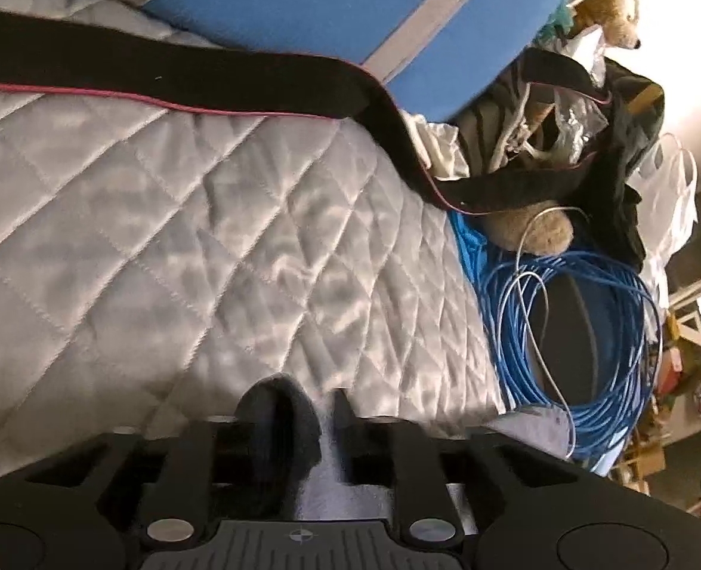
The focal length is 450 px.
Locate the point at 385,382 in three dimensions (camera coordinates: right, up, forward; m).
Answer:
(0.021, -0.058, 0.259)

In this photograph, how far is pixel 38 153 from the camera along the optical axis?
130 millimetres

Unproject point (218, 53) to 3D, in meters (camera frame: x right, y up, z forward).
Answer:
(-0.073, 0.136, 0.226)

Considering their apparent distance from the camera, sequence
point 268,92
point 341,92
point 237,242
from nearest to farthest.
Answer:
point 237,242, point 268,92, point 341,92

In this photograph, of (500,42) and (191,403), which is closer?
(191,403)

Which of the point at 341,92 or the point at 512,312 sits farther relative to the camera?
the point at 512,312

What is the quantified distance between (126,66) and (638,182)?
3.072 feet

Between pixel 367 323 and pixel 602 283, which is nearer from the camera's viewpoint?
pixel 367 323

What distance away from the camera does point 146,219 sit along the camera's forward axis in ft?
0.551

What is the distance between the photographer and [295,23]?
0.258m

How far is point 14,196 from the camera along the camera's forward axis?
0.386ft

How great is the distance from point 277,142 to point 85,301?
0.153 meters

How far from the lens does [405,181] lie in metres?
0.378

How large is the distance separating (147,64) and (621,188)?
55.1 cm

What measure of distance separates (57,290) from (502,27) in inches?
16.68

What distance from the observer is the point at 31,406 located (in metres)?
0.103

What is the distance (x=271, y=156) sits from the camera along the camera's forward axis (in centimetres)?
24.2

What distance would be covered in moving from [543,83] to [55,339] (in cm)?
50.9

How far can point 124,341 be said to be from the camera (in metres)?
0.142

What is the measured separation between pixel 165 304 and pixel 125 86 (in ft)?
0.352

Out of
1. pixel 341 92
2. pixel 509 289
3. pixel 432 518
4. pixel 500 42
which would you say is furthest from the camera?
pixel 509 289

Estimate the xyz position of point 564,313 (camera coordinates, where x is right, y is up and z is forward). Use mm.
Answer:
(287, -36, 544)

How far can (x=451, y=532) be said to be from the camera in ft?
0.196
